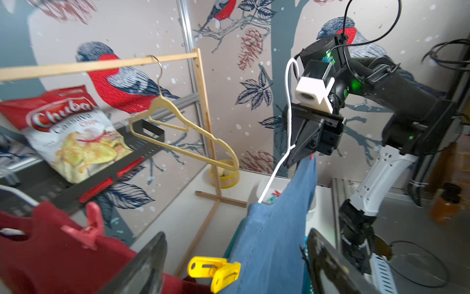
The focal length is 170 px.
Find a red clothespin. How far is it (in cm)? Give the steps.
Position in the image: (85, 236)
Edge pixels: (77, 240), (100, 211)
Span in the image = sqrt((100 - 77)^2 + (240 - 211)^2) = 37 px
Physical span: about 3.5 cm
Distance = focal length * physical span / span in the image = 170 * 3.5 / 37 = 16.1 cm
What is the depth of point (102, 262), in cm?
16.6
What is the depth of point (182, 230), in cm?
67.6
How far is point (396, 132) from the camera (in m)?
0.39
